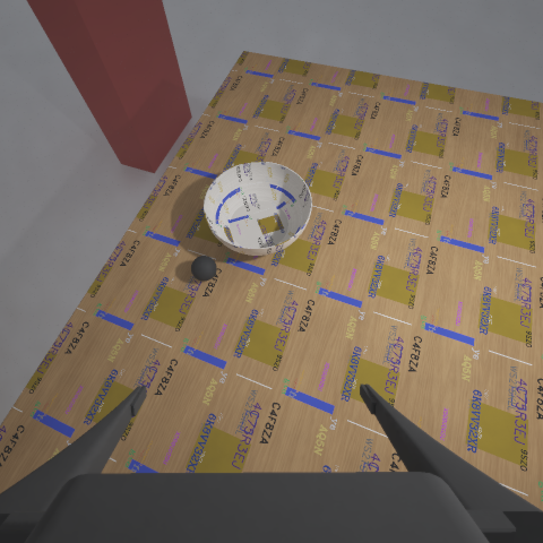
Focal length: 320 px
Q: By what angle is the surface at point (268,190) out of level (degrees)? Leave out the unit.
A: 49
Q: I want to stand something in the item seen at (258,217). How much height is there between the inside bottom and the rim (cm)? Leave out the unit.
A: 7
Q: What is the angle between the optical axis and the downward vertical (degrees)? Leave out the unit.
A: 26
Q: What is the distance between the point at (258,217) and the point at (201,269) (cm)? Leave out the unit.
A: 16
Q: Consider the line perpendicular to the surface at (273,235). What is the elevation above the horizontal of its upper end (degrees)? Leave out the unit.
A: 90
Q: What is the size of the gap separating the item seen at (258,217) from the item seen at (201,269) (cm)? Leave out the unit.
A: 3
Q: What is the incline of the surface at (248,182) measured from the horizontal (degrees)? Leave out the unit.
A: 60
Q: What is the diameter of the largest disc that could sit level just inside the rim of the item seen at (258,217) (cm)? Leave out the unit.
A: 18
